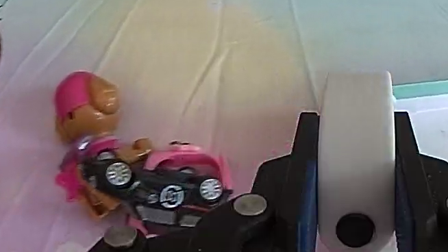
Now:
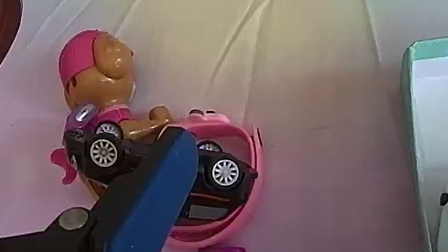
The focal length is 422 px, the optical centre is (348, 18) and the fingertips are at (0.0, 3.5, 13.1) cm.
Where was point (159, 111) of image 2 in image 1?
[143, 143]
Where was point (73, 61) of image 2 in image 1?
[70, 98]
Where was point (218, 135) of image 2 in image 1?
[194, 162]
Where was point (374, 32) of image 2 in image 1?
[312, 80]
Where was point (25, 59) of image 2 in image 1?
[8, 92]
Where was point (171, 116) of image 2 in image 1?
[153, 146]
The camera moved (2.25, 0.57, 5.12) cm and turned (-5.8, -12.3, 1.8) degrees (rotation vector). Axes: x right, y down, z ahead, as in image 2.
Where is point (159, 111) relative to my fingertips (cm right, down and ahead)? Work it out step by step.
In image 1: (143, 143)
Lens distortion: too large to triangulate
Estimated depth ≈ 17.3 cm
Right of the camera ≈ -8.5 cm
Down from the camera ≈ 4.2 cm
From the fingertips = (right, down, depth) - fingertips = (-8.5, 4.2, 17.3) - (0.0, 3.5, 13.1) = (-8.5, 0.7, 4.2) cm
Between the fingers? no
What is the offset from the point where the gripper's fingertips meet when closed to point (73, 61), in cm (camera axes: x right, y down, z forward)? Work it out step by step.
In image 1: (70, 98)
Lens distortion: significant, but it mostly cancels in the depth
Without the rotation = (70, 98) rotated by (5.8, 12.3, -1.8) degrees = (190, 55)
Disparity in x = 190 - 73 = 117 px
Pixels from centre = 190 - 348 = -158 px
Depth = (focal length · move right - pixels from centre · move ahead) / disparity = (422 · 2.25 - (-158) · 5.12) / 117 = (949.5 - (-808.96)) / 117 = 1758.46 / 117 = 15.0 cm
Right of the camera ≈ -11.6 cm
Down from the camera ≈ 1.8 cm
From the fingertips = (right, down, depth) - fingertips = (-11.6, 1.8, 15.0) - (0.0, 3.5, 13.1) = (-11.6, -1.7, 1.9) cm
Between the fingers? no
